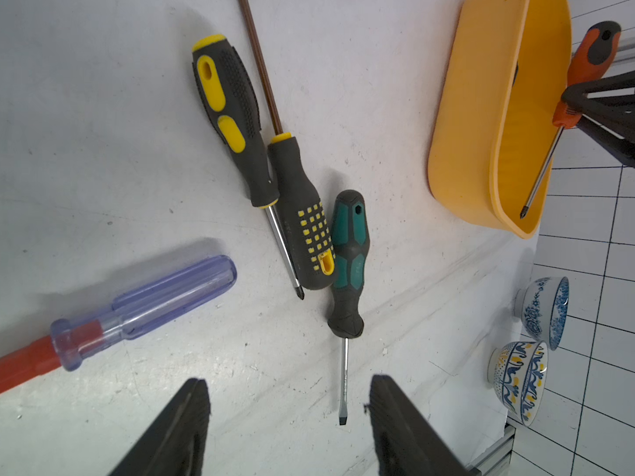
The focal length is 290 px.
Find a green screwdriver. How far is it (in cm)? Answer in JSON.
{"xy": [349, 235], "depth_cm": 19.7}
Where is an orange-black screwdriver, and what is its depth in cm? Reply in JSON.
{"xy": [594, 54], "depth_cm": 26.4}
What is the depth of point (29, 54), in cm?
11.4
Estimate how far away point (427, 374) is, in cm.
34.9
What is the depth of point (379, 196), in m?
0.257
